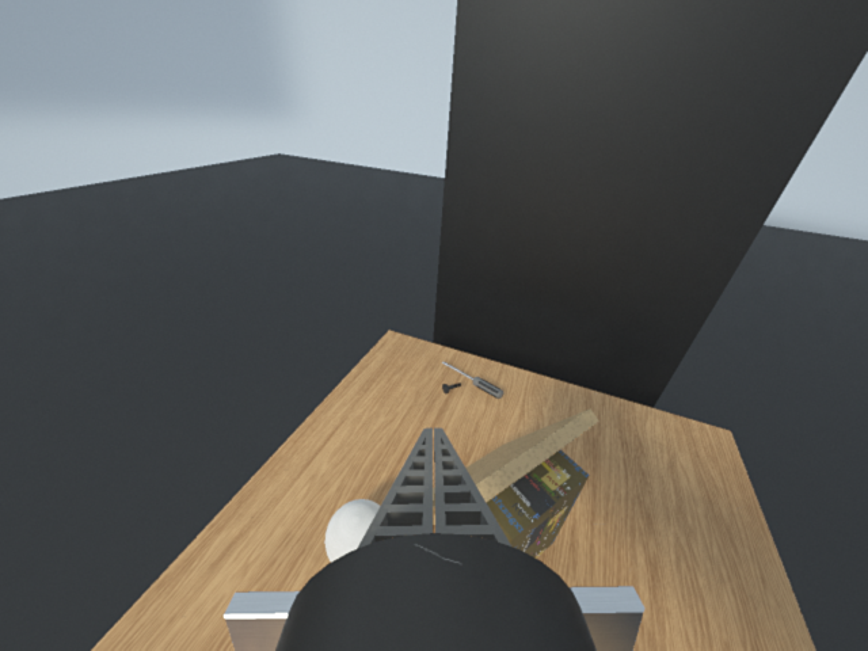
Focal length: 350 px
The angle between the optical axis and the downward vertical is 56 degrees.
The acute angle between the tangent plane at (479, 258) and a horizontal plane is 90 degrees.
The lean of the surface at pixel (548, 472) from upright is 90 degrees.
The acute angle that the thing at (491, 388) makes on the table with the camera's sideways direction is 39 degrees.
